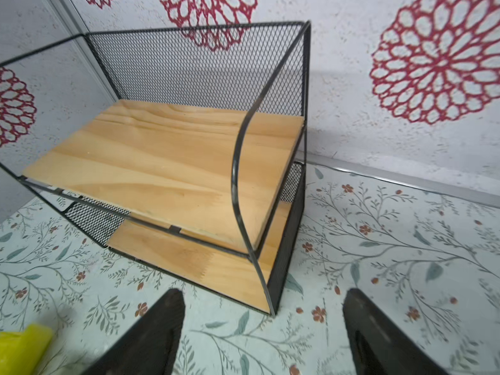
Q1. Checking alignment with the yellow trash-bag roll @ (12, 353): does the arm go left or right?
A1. For the yellow trash-bag roll @ (12, 353), it's left.

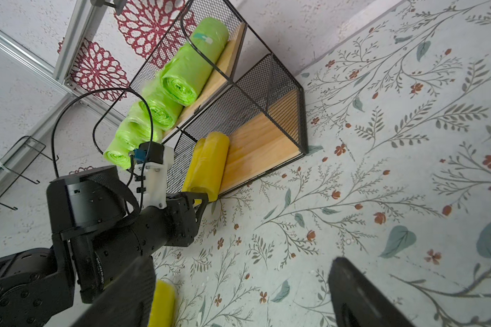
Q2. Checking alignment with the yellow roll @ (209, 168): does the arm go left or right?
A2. For the yellow roll @ (209, 168), it's left.

